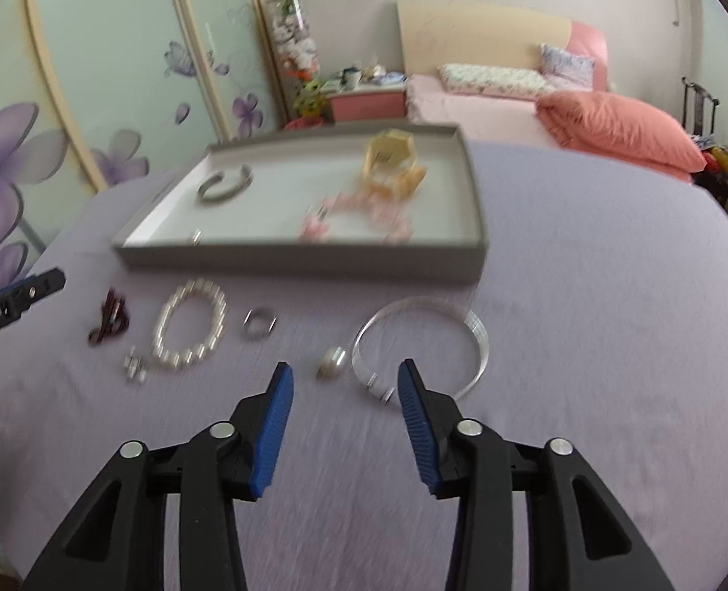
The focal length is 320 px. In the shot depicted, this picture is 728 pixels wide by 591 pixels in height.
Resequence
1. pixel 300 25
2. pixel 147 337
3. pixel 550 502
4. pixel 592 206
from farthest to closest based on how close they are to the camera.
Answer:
pixel 300 25
pixel 592 206
pixel 147 337
pixel 550 502

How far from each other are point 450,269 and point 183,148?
1341 mm

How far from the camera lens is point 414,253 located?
0.588 feet

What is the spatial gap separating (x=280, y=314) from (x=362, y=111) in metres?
1.84

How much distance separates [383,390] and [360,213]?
0.492 feet

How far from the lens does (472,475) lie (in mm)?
62

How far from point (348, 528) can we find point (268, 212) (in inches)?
10.06

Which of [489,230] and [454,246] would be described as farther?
[489,230]

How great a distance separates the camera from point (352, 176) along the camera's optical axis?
29.7 centimetres

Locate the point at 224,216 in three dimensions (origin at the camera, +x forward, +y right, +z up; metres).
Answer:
(0.282, -0.136, 0.078)

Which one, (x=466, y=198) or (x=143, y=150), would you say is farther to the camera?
(x=143, y=150)

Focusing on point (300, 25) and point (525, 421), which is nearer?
point (525, 421)

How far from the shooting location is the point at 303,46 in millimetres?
1467

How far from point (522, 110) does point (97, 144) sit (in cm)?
175.7

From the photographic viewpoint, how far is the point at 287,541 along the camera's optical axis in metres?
0.11

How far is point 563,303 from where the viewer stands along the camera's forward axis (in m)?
0.18

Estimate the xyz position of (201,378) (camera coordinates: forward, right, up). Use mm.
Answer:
(170, -98, -51)

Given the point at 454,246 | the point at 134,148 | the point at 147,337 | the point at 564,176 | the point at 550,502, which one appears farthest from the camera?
the point at 134,148

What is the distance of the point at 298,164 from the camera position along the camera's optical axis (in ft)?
1.08

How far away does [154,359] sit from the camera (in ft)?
0.59

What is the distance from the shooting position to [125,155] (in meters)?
0.77

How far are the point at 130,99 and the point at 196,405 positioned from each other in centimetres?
118.0

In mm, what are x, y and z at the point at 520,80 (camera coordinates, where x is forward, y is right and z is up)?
(1302, 901, 1194)
